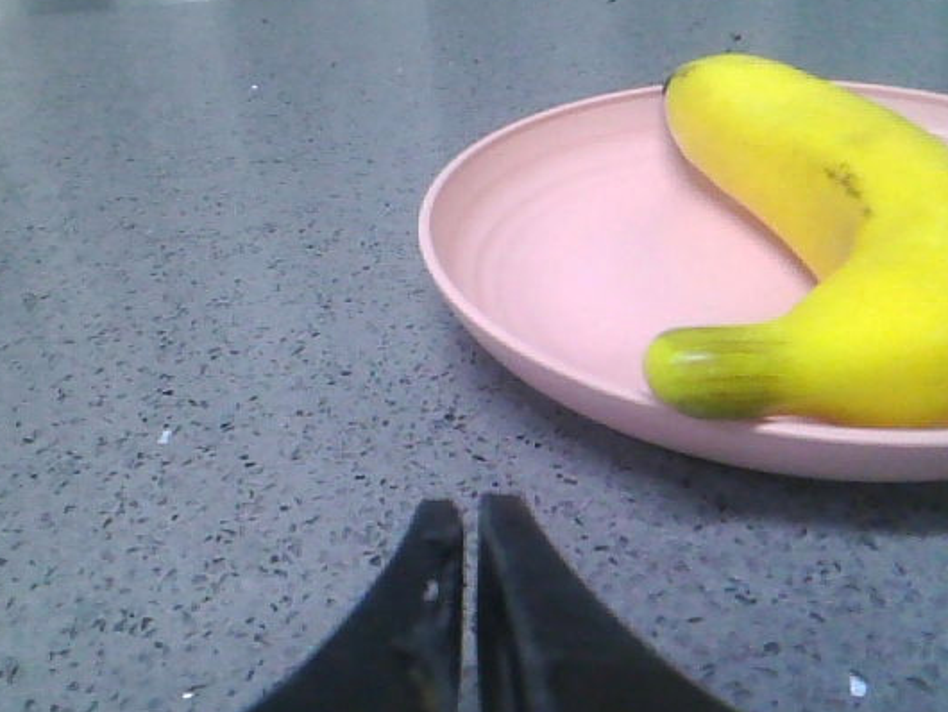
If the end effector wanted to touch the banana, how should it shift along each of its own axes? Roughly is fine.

Move 9 centimeters right, 1 centimeter up and 7 centimeters forward.

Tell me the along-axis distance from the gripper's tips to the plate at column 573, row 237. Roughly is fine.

18 centimeters from the fingertips.

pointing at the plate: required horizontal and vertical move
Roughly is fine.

Correction is 4 centimeters right and 1 centimeter up.

